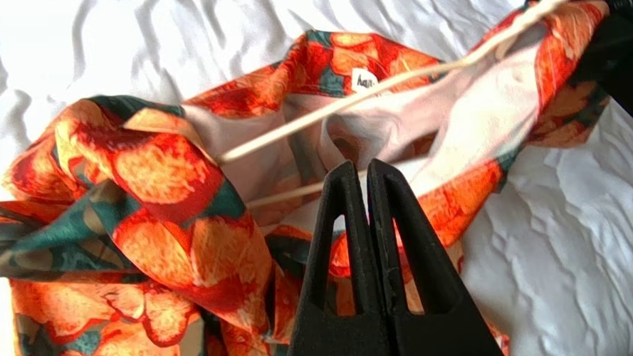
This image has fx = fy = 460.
Query: Say the depth of the spot at pixel [10, 147].
Result: 370 mm.
Query: Give me the depth of the spot at pixel [121, 23].
Result: 427 mm.
Query: Let me know the depth of the spot at pixel [545, 206].
Result: 523 mm.
Query: How far is it from the spot at pixel [136, 31] over to the spot at pixel [10, 147]?
Result: 148 mm.
Query: What distance separates the spot at pixel [545, 206] from the spot at pixel [121, 23]?
Result: 482 mm.
